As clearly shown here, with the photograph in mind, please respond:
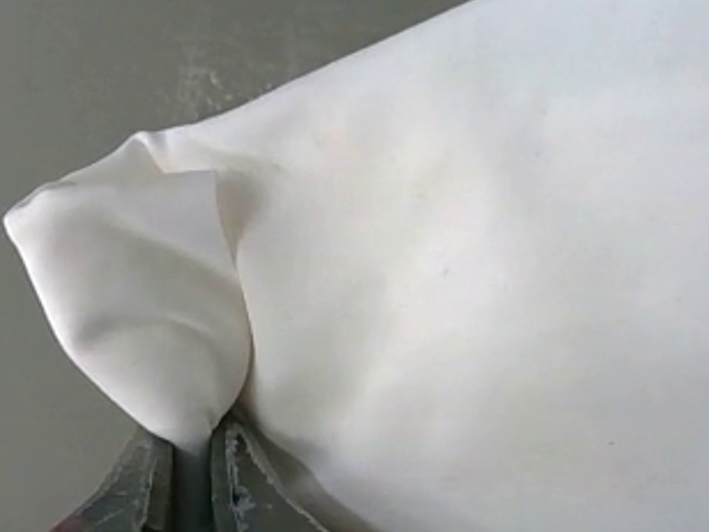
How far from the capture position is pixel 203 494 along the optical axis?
0.126m

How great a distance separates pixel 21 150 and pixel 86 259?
0.070 meters

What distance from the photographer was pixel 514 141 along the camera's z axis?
0.104 m

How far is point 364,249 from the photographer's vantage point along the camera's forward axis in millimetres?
120

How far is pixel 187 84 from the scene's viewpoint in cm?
14.7

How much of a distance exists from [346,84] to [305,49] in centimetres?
1.3

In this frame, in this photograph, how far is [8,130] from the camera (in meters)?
0.192

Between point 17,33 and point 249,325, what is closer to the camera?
point 249,325

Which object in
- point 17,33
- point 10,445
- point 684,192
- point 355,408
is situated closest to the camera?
point 684,192

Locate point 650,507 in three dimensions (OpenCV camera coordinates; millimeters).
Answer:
(31, 26, 100)

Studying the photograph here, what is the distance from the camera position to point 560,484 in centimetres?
10.6

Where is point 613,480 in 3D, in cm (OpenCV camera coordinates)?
(2.8, 2.4, 10.2)

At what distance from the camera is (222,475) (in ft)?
0.378

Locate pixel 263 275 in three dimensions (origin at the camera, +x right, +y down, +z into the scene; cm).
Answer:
(-1.3, 0.1, 13.0)

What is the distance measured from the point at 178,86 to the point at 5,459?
0.126 m

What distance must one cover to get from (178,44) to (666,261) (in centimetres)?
8.6

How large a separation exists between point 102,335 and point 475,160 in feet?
0.202

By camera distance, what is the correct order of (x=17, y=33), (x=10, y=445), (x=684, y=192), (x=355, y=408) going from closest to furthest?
(x=684, y=192) → (x=355, y=408) → (x=17, y=33) → (x=10, y=445)

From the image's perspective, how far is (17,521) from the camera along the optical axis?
0.226m

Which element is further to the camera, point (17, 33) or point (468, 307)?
point (17, 33)

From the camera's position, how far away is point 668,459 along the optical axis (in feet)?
0.321

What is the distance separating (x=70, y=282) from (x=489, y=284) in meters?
0.062

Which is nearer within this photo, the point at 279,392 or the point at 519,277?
the point at 519,277
